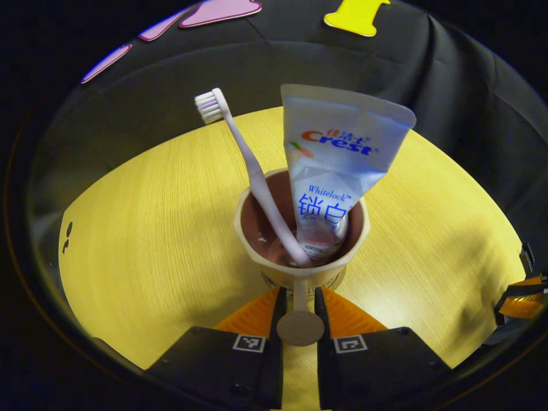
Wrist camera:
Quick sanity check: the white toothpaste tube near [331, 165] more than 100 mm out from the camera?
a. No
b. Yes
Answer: a
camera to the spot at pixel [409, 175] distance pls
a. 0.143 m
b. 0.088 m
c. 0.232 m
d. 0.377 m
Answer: c
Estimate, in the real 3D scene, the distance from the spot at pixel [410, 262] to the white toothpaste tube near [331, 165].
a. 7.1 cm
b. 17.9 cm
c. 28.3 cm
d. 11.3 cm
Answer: b
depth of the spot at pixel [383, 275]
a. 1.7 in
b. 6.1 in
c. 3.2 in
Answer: b
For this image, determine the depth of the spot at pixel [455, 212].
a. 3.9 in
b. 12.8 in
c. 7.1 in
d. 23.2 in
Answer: c
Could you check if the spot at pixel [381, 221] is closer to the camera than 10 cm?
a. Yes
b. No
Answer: b
